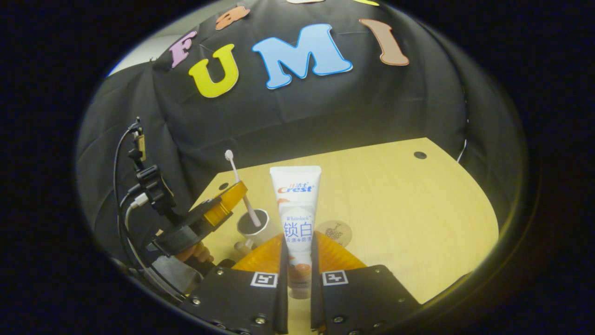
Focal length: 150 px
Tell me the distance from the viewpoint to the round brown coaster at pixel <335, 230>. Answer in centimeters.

The round brown coaster at pixel <335, 230> sits about 27.5 centimetres away.

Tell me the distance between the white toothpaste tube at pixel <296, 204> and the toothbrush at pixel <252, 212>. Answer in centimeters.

Around 16.9 centimetres.

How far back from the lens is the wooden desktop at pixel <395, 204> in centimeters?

Approximately 28.2 centimetres.

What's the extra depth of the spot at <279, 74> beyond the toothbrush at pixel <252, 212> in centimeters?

I'd say 20.6 centimetres.

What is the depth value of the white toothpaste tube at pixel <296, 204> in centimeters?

Approximately 11.3 centimetres.

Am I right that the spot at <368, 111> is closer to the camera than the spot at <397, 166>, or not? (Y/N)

N.

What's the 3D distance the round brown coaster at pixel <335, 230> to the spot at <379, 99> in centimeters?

roughly 52.3 centimetres

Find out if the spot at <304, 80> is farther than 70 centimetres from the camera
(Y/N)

N.

